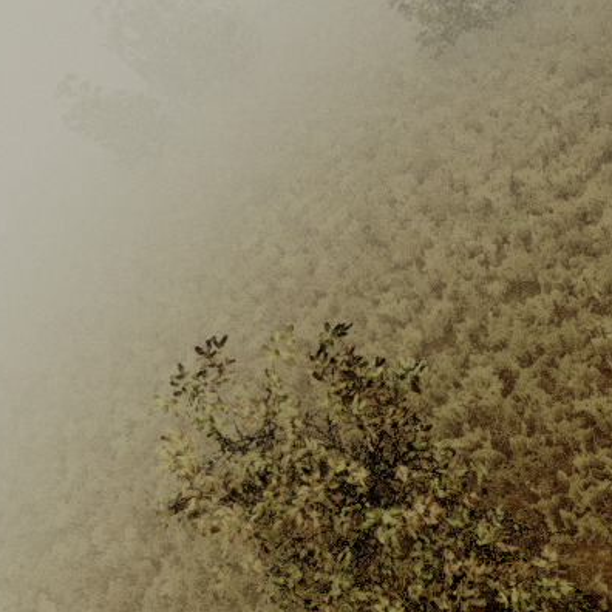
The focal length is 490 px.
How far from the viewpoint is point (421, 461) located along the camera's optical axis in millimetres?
4640

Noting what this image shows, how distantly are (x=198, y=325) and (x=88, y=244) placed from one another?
560 inches

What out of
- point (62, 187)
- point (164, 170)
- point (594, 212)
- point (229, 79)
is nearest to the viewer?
point (594, 212)

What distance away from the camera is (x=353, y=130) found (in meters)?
16.9

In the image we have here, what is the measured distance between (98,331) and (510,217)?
44.8 ft

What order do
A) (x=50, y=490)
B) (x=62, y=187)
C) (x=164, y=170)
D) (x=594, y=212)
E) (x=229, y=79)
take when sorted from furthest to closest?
1. (x=62, y=187)
2. (x=229, y=79)
3. (x=164, y=170)
4. (x=50, y=490)
5. (x=594, y=212)

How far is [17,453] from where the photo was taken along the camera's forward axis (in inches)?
616

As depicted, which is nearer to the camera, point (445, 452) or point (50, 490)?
point (445, 452)

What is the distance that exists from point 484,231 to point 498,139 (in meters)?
3.28

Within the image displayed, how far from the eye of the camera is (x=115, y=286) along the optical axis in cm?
2022

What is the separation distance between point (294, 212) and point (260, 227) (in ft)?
3.76

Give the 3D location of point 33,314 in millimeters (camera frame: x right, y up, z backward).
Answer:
(-12834, -468, -23239)

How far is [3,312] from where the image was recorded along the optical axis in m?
25.3

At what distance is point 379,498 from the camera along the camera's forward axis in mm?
4713

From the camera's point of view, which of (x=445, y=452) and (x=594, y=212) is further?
(x=594, y=212)

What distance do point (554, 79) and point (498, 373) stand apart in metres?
7.63

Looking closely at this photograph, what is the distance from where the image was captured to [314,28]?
26245mm

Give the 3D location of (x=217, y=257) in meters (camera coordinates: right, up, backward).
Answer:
(-2.93, 1.54, -16.41)

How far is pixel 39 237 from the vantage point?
33924 millimetres

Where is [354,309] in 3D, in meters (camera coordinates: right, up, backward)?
(1.03, -0.11, -10.57)

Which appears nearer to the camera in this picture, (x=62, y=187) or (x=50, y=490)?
(x=50, y=490)

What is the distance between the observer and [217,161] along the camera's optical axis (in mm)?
23125
